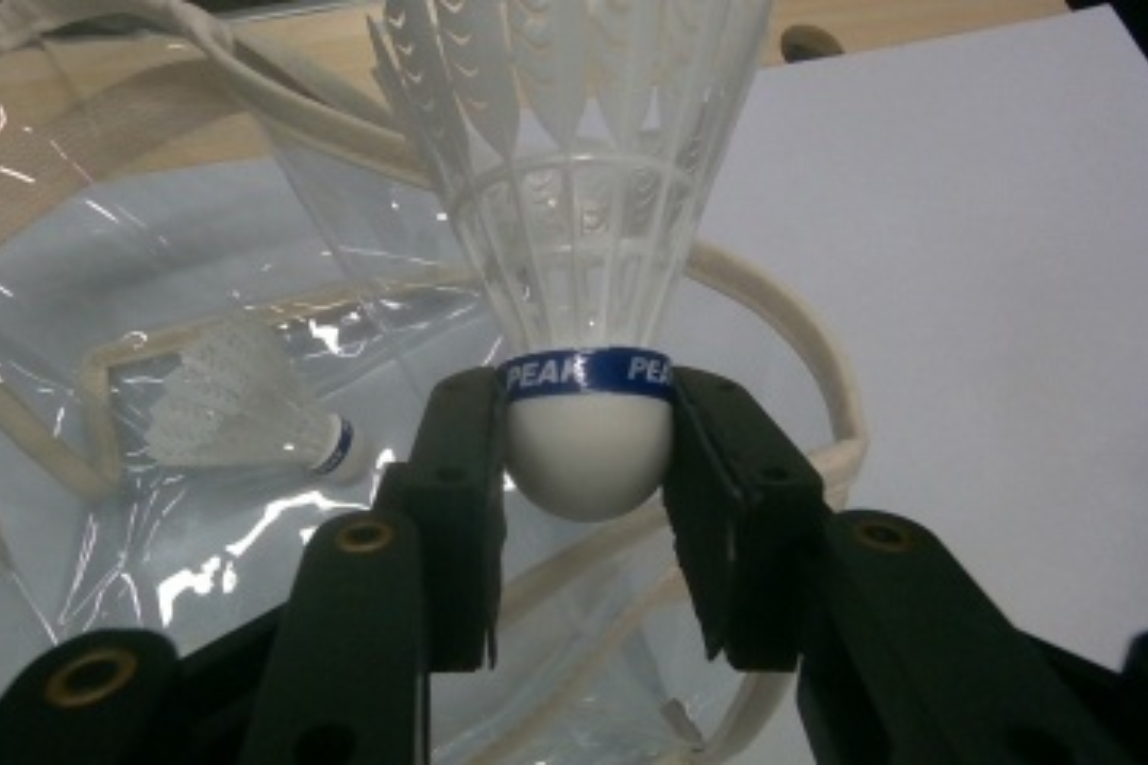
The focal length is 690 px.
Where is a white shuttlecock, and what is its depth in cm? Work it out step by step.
Pixel: (237, 412)
Endpoints: (253, 462), (265, 326)
Size in the image = √((265 − 253)² + (462 − 326)²) = 137 px
Real size ≈ 5.1 cm
Depth = focal length × real size ÷ size in the image = 690 × 5.1 ÷ 137 = 25.7 cm
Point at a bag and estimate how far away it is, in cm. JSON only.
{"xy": [68, 234], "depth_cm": 31.3}
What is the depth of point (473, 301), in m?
0.340
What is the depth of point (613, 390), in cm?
9.6
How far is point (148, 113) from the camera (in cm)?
24.3
